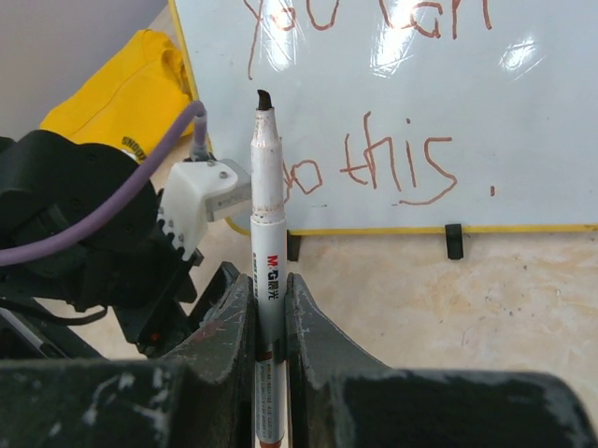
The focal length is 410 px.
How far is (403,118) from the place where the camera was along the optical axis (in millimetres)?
325

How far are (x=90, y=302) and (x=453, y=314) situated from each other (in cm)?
28.2

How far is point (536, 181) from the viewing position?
1.036 ft

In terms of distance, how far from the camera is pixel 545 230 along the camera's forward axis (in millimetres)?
331

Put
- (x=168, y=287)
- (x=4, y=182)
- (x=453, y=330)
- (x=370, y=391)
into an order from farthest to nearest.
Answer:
(x=453, y=330)
(x=168, y=287)
(x=4, y=182)
(x=370, y=391)

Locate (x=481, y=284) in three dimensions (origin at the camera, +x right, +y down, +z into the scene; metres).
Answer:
(0.156, 0.052, 0.350)

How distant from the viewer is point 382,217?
0.367 meters

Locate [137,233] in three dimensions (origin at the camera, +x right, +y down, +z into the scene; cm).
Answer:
(-8.3, 0.5, 20.5)

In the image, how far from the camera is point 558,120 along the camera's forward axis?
29.4 cm

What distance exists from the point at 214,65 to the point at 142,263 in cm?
18.6

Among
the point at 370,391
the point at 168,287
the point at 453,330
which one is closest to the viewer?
the point at 370,391

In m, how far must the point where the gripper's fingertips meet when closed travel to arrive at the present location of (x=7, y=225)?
0.138

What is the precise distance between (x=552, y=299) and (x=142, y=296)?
1.043ft

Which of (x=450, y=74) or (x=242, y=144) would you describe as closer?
(x=450, y=74)

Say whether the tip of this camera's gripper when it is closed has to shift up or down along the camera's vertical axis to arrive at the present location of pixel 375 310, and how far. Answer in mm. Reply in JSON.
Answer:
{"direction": "down", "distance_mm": 57}

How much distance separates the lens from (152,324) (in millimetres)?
293

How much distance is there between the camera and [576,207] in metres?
0.316

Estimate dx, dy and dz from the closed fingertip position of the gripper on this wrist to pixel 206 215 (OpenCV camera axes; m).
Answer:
(-0.056, -0.028, 0.131)

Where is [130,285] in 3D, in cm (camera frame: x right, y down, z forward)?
(-11.6, 4.2, 27.3)

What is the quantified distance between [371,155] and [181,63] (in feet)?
1.137

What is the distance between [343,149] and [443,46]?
0.109m

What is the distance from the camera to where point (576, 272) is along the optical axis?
33.1 cm

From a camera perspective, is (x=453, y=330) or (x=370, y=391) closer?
(x=370, y=391)

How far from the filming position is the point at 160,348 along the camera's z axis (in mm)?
301

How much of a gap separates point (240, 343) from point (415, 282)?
1.012 ft

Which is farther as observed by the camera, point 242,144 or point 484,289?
point 242,144

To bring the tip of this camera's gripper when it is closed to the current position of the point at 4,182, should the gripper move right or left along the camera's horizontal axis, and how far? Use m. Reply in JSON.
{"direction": "left", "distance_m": 0.121}
